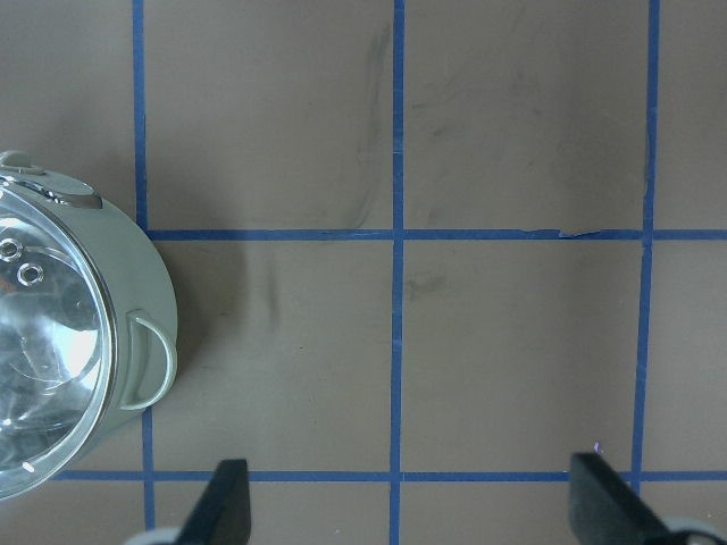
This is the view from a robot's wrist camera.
Distance of the spot at pixel (167, 459) from the lens (cm)? Round it. Roughly 52 centimeters.
How far is the spot at pixel (424, 85) from me, looking through this camera (cm)? Round it. Roughly 49 centimeters.
Camera-to-spot at pixel (668, 311) range (cm)? Round it. Roughly 51 centimeters.
How far is the spot at pixel (596, 291) away from the spot at pixel (668, 311) (cm)? Round it. Roughly 7 centimeters.
What is the Euclidean distance between the spot at pixel (351, 172) and the spot at pixel (704, 504) (cm)? Round it. Roughly 48 centimeters.
